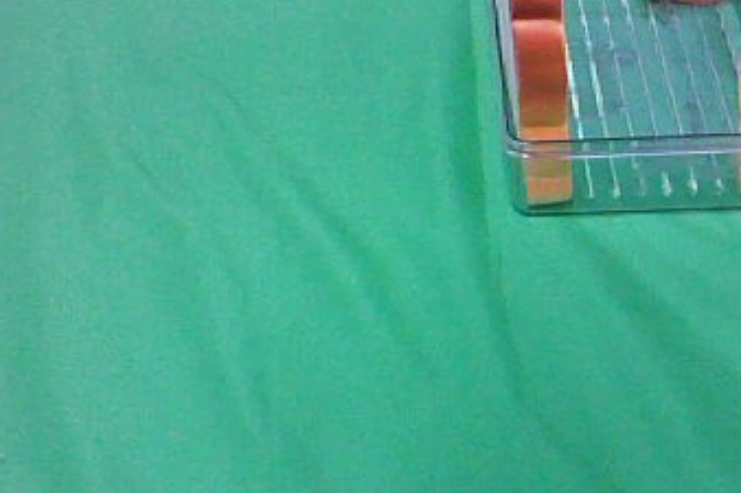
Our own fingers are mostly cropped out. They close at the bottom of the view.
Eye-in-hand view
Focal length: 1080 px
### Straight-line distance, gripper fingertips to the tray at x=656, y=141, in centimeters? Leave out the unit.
32.3

